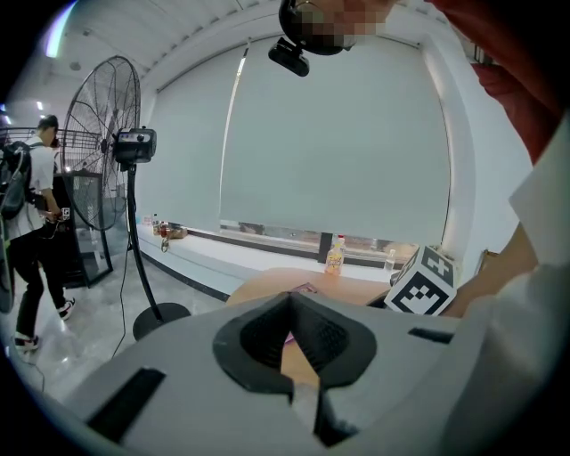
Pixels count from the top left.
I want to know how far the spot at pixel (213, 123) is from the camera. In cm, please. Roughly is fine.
Roughly 81 centimeters

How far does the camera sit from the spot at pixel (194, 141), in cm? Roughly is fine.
Roughly 87 centimeters

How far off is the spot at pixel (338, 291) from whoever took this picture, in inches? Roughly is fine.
Roughly 18 inches

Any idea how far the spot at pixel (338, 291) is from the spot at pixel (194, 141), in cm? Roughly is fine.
Roughly 140 centimeters

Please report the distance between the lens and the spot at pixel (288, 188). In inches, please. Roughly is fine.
Roughly 33 inches

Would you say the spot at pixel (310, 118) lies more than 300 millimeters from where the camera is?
Yes

